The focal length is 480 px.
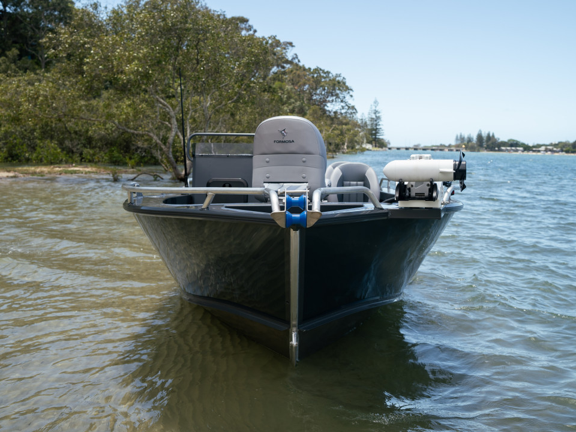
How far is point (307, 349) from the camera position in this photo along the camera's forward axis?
13.7 feet

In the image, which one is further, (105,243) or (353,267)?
(105,243)

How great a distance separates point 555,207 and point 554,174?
33.2 meters

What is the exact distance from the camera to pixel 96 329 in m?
4.82

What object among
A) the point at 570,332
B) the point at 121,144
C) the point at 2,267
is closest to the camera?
the point at 570,332

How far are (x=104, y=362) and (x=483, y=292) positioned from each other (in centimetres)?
496

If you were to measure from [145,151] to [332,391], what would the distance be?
2850 cm

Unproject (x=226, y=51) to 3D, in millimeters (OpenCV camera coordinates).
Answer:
(-2421, -6460, 19038)

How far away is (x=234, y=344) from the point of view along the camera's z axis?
180 inches

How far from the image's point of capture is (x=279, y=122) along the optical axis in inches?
196

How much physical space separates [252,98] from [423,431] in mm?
19801

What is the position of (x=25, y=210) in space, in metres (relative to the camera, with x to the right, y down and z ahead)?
(-6.50, -0.14, 11.95)

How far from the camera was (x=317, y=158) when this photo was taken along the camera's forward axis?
197 inches

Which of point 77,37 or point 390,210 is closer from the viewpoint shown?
point 390,210

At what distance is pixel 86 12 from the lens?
63.5ft

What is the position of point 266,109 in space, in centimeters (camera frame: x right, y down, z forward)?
(-140, -698, 3173)

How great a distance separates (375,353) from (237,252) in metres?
1.71

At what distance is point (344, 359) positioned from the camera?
438 centimetres

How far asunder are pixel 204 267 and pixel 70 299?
228 centimetres

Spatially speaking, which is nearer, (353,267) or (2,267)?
(353,267)

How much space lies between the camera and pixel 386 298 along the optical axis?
4.94 m

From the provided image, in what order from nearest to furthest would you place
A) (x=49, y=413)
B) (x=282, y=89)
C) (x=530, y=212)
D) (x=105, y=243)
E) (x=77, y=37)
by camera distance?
(x=49, y=413), (x=105, y=243), (x=530, y=212), (x=77, y=37), (x=282, y=89)

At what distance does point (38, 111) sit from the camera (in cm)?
1914
